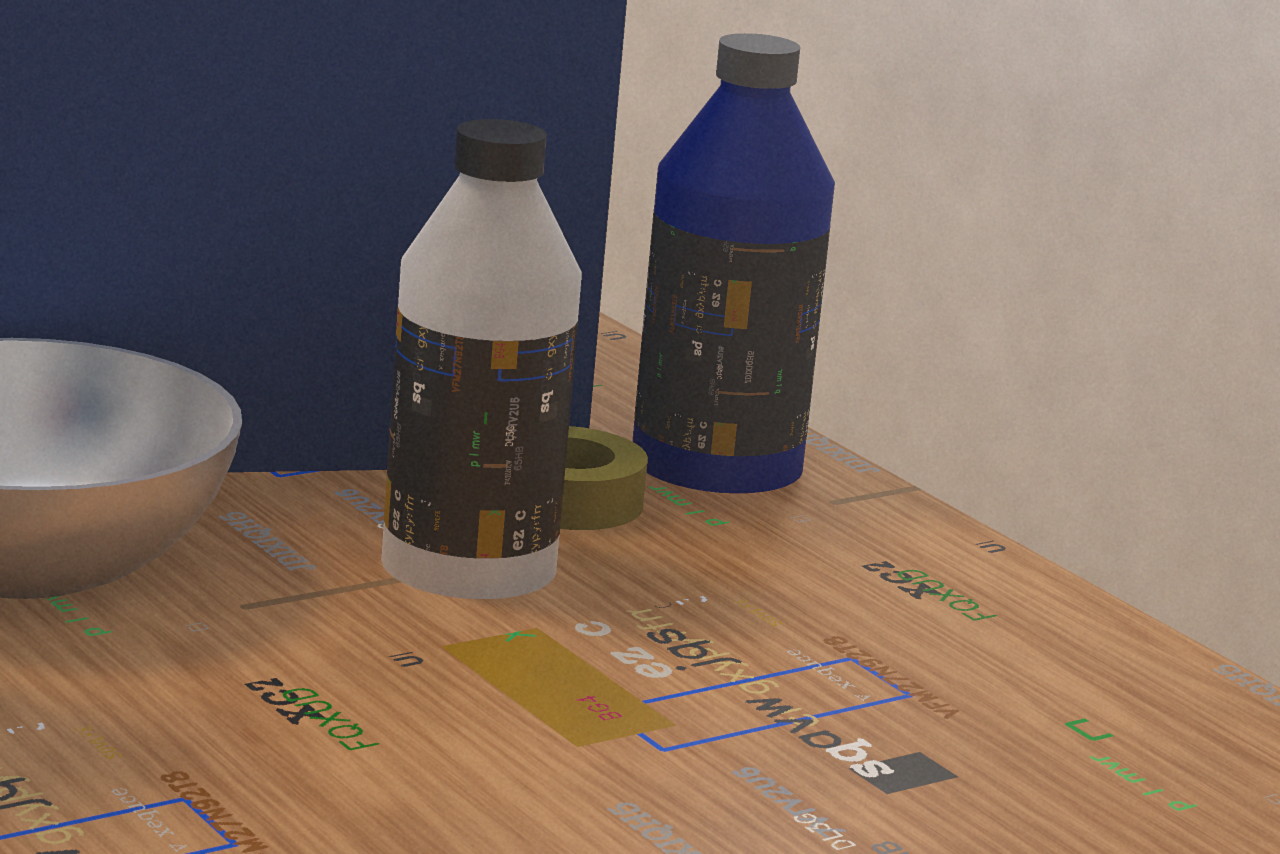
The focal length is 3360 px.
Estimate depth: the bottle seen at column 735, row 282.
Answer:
Roughly 4.0 ft
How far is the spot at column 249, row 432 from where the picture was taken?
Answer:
Roughly 4.0 ft
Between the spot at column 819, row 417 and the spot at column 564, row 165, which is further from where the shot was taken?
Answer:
The spot at column 819, row 417
